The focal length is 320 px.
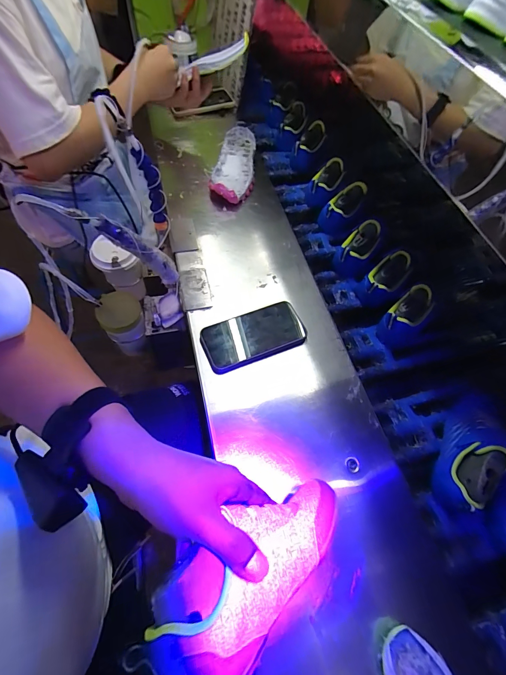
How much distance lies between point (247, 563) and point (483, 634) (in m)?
0.388

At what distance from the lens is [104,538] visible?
17.04 inches

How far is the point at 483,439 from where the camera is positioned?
436mm

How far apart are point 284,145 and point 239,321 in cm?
62.3

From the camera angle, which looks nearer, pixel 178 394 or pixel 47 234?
pixel 178 394

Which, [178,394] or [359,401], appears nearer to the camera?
[359,401]

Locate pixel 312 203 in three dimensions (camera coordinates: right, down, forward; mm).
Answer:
(141, -318, 763)

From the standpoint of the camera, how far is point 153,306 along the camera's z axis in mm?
613

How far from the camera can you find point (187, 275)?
22.73 inches

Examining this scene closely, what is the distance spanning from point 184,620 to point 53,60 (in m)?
0.786

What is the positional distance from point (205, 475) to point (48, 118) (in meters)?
0.567

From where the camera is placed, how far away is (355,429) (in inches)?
19.03

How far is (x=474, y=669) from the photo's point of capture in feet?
1.230

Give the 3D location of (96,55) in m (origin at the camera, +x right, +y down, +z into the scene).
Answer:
(-0.307, -0.552, 0.630)

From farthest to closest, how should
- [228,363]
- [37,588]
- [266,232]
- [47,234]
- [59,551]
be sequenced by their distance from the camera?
[47,234]
[266,232]
[228,363]
[59,551]
[37,588]

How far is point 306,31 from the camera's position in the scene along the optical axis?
1.493 metres

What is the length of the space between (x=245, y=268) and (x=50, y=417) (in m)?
0.425

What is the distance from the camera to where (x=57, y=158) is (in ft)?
1.741

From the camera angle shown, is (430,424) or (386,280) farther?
(386,280)

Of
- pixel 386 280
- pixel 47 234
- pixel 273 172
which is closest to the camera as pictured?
pixel 386 280

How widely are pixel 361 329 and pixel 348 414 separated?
0.179 meters

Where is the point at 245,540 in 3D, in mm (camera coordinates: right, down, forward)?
(-5, 143, 228)

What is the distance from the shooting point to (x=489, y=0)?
14.60 inches
